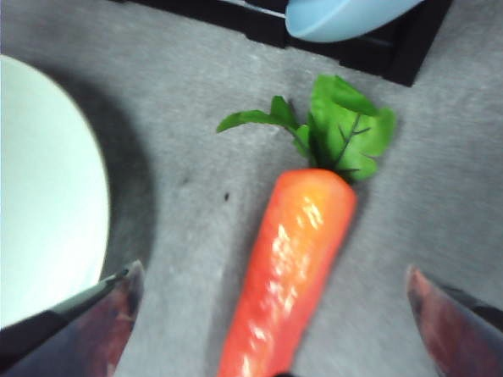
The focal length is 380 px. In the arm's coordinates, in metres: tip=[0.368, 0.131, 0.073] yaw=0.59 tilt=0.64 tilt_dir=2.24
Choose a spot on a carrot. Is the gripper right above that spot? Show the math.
Carrot: pixel (292, 255)
Going straight down, the gripper lands at: (280, 280)
Error right in the image ≈ 0.004 m
Error up in the image ≈ 0.010 m
Image right, in the arm's axes = (cos(yaw), sin(yaw)) = (cos(0.59), sin(0.59)) = (0.831, 0.556)
Image up, in the arm's axes = (-sin(yaw), cos(yaw)) = (-0.556, 0.831)
Move = error right × image right + error up × image up = 0.004 × (0.831, 0.556) + 0.010 × (-0.556, 0.831) = (-0.002, 0.011) m
New position = tip + move = (0.368, 0.131) + (-0.002, 0.011) = (0.366, 0.142) m
Distance to move = √((-0.002)² + 0.011²) = 0.011 m
Lined up (within 0.02 m)? 0.011 < 0.02, so yes
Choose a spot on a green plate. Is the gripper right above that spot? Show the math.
Green plate: pixel (42, 187)
Going straight down, the gripper lands at: (280, 280)
Error right in the image ≈ -0.131 m
Error up in the image ≈ 0.050 m
Image right, in the arm's axes = (cos(yaw), sin(yaw)) = (cos(0.59), sin(0.59)) = (0.831, 0.556)
Image up, in the arm's axes = (-sin(yaw), cos(yaw)) = (-0.556, 0.831)
Move = error right × image right + error up × image up = -0.131 × (0.831, 0.556) + 0.050 × (-0.556, 0.831) = (-0.137, -0.031) m
New position = tip + move = (0.368, 0.131) + (-0.137, -0.031) = (0.231, 0.100) m
Distance to move = √((-0.137)² + (-0.031)²) = 0.140 m
Lined up (within 0.02 m)? 0.140 ≥ 0.02, so no
